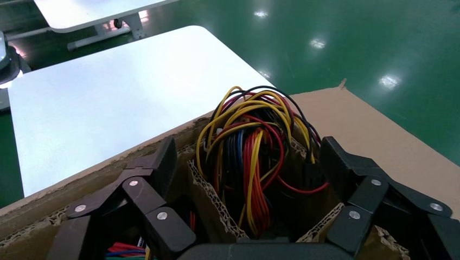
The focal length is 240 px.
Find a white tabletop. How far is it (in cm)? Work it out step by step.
Pixel: (119, 91)
Edges: (15, 140), (225, 45)
Apparent span = √((225 - 15)² + (140 - 45)²) = 230 px
Actual span ≈ 59.1 cm
Distance from the camera = focal length · actual span / apparent span = 240 · 59.1 / 230 = 61.7 cm
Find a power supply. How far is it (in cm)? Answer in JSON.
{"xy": [254, 156], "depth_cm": 16.4}
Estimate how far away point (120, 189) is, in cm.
10.6
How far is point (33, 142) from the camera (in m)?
0.50
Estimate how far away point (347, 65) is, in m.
1.76
